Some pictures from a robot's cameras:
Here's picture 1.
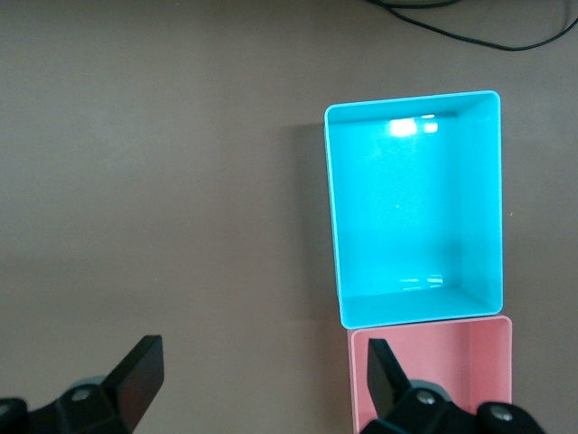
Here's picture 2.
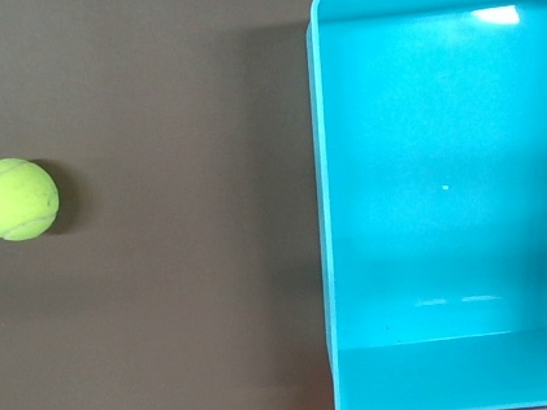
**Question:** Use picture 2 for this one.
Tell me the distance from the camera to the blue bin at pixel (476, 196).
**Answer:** 46.6 cm.

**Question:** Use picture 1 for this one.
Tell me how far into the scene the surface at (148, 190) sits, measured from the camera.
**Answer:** Depth: 58.6 cm.

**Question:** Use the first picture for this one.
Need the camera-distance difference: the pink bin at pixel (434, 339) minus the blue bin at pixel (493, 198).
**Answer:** My estimate is 11.3 cm.

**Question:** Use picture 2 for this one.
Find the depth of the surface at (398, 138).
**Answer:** Approximately 45.0 cm.

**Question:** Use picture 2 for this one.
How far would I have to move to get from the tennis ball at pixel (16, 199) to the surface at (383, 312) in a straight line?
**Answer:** Straight line: 34.2 cm.

